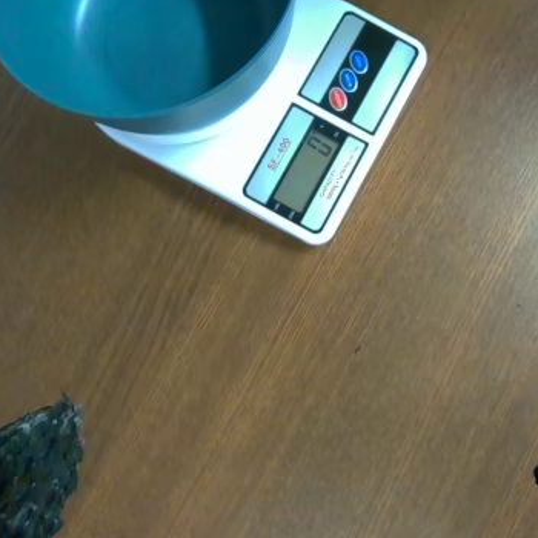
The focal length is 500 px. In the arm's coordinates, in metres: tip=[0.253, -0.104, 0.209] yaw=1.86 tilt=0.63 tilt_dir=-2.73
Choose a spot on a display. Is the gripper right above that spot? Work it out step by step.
Display: at (315, 152)
Going straight down, the gripper lands at: (347, 377)
Gap right in the image ~ -0.020 m
Gap up in the image ~ 0.140 m
Image right, in the arm's axes = (cos(yaw), sin(yaw)) = (cos(1.86), sin(1.86)) = (-0.285, 0.958)
Image up, in the arm's axes = (-sin(yaw), cos(yaw)) = (-0.958, -0.285)
Move = gap right * image right + gap up * image up = -0.020 * (-0.285, 0.958) + 0.140 * (-0.958, -0.285) = (-0.128, -0.059) m
Target = tip + move = (0.253, -0.104) + (-0.128, -0.059) = (0.125, -0.163) m
Distance to move = sqrt((-0.128)**2 + (-0.059)**2) = 0.141 m
Lined up (within 0.02 m)? 0.141 >= 0.02, so no
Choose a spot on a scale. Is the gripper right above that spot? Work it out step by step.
Scale: at (282, 159)
Going straight down, the gripper lands at: (347, 377)
Gap right in the image ~ -0.041 m
Gap up in the image ~ 0.135 m
Image right, in the arm's axes = (cos(yaw), sin(yaw)) = (cos(1.86), sin(1.86)) = (-0.285, 0.958)
Image up, in the arm's axes = (-sin(yaw), cos(yaw)) = (-0.958, -0.285)
Move = gap right * image right + gap up * image up = -0.041 * (-0.285, 0.958) + 0.135 * (-0.958, -0.285) = (-0.118, -0.078) m
Target = tip + move = (0.253, -0.104) + (-0.118, -0.078) = (0.135, -0.182) m
Distance to move = sqrt((-0.118)**2 + (-0.078)**2) = 0.141 m
Lined up (within 0.02 m)? 0.141 >= 0.02, so no
